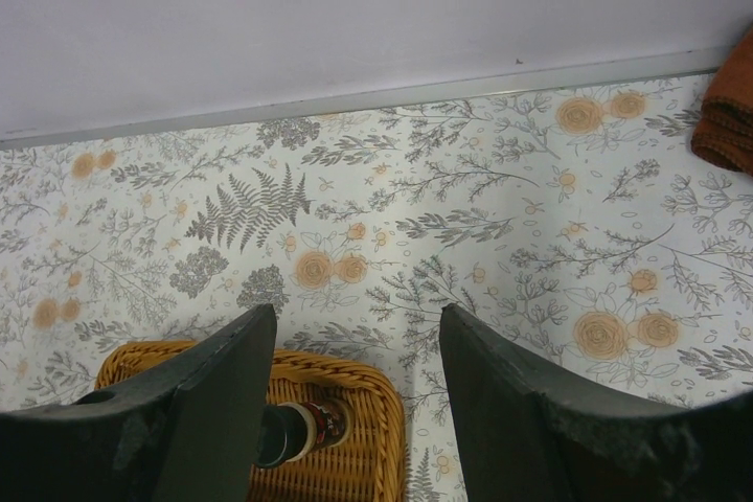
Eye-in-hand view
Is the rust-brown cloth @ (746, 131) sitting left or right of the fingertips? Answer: right
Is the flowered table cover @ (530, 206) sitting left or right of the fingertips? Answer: right
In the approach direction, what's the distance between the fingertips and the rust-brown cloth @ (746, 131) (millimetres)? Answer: 211
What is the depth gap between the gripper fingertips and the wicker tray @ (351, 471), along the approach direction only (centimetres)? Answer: 2.3
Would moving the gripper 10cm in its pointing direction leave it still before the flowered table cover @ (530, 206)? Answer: yes
